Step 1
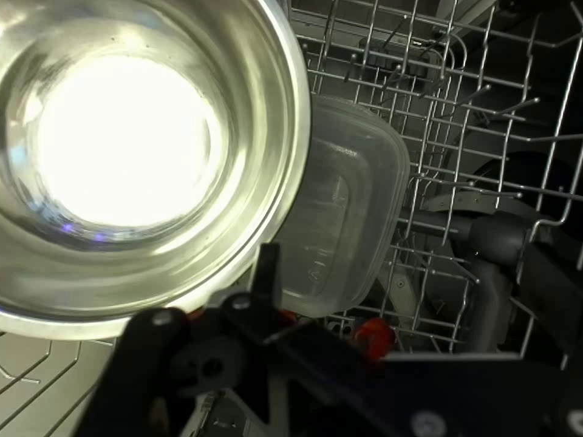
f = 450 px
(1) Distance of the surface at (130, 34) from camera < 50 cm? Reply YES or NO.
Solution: YES
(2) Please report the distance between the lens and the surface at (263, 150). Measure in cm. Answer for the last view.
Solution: 32.8
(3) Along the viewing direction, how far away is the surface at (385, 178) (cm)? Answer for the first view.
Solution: 39.9
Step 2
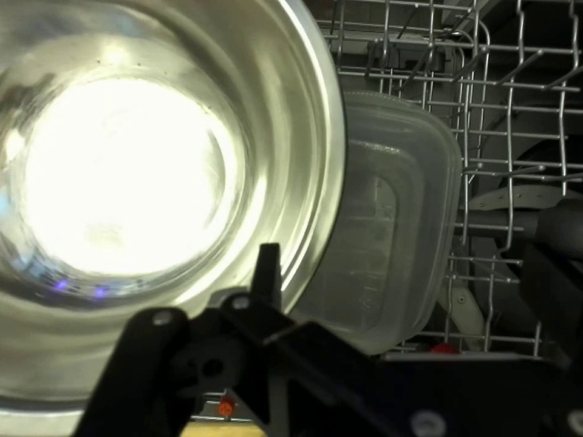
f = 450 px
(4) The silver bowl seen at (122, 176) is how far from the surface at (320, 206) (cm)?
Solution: 15.5
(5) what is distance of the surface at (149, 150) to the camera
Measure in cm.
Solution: 31.3
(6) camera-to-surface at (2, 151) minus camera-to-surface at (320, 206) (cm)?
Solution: 5.9
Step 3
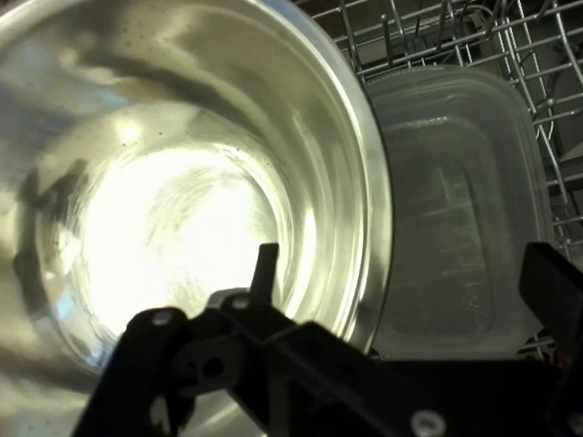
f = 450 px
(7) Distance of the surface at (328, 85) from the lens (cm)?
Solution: 19.2
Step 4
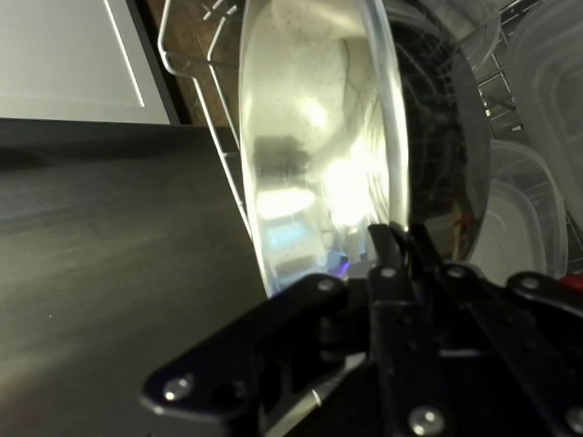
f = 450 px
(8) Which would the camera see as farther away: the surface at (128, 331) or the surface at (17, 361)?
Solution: surface at (128, 331)
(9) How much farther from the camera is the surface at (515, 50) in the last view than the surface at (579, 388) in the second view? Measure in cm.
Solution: 27.4
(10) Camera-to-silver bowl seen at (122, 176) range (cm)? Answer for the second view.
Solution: 31.2
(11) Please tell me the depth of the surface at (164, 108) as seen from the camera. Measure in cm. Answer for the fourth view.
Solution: 129.1
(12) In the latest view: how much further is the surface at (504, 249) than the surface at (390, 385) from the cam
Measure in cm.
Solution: 25.1
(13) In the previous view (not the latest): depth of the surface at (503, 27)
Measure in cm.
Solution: 34.5
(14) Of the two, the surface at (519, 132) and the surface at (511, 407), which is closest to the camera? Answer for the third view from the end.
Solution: surface at (511, 407)
